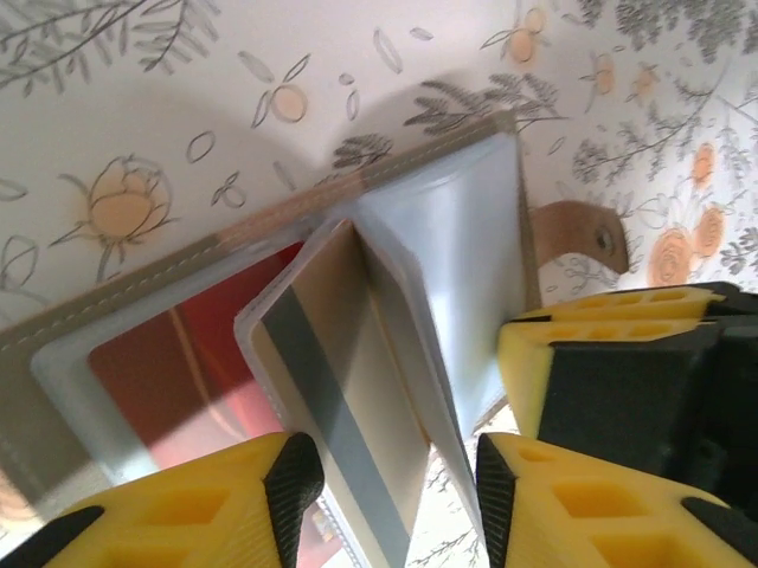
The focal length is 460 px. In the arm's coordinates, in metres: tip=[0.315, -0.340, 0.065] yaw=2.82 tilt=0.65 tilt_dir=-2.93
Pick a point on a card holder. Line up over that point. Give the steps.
Card holder: at (107, 405)
Where the gripper would land: (345, 419)
Error right in the image ≈ -0.049 m
Error up in the image ≈ 0.005 m
Image right, in the arm's axes = (cos(yaw), sin(yaw)) = (cos(2.82), sin(2.82)) = (-0.949, 0.316)
Image up, in the arm's axes = (-sin(yaw), cos(yaw)) = (-0.316, -0.949)
Move = error right × image right + error up × image up = -0.049 × (-0.949, 0.316) + 0.005 × (-0.316, -0.949) = (0.045, -0.020) m
New position = tip + move = (0.315, -0.340) + (0.045, -0.020) = (0.360, -0.360) m
Length of the move = √(0.045² + (-0.020)²) = 0.049 m
Lined up before the move (within 0.02 m)? 0.049 ≥ 0.02, so no
